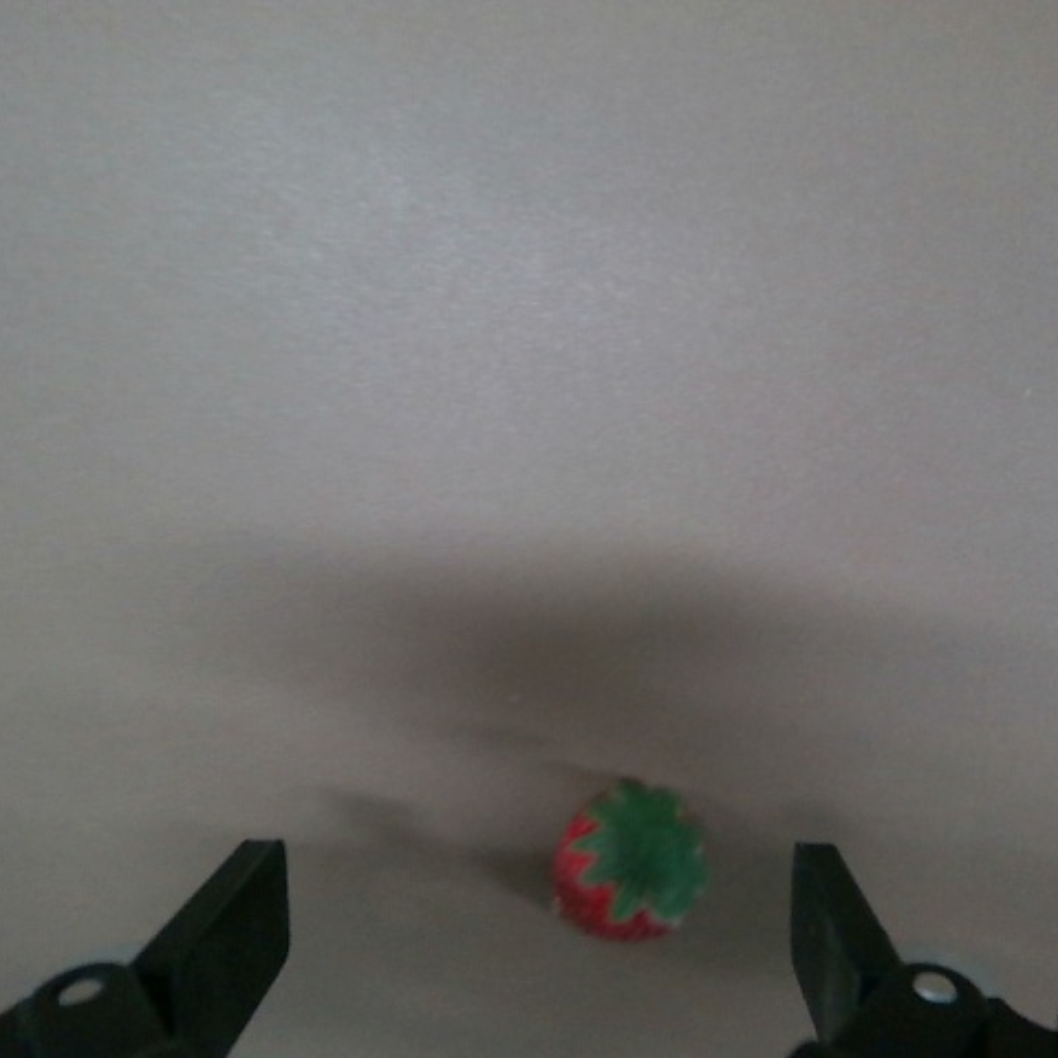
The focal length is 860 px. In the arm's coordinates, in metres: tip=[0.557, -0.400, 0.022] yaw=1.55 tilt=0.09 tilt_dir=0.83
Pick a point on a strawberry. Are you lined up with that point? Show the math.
Strawberry: pixel (629, 865)
Where the gripper would land: (541, 801)
Offset right in the image ~ 0.018 m
Offset up in the image ~ -0.007 m
Image right, in the arm's axes = (cos(yaw), sin(yaw)) = (cos(1.55), sin(1.55)) = (0.021, 1.000)
Image up, in the arm's axes = (-sin(yaw), cos(yaw)) = (-1.000, 0.021)
Move = offset right * image right + offset up * image up = 0.018 * (0.021, 1.000) + (-0.007) * (-1.000, 0.021) = (0.007, 0.018) m
Goal = tip + move = (0.557, -0.400) + (0.007, 0.018) = (0.564, -0.382) m
Length of the move = sqrt(0.007**2 + 0.018**2) = 0.019 m
Lined up (within 0.02 m)? 0.019 < 0.02, so yes
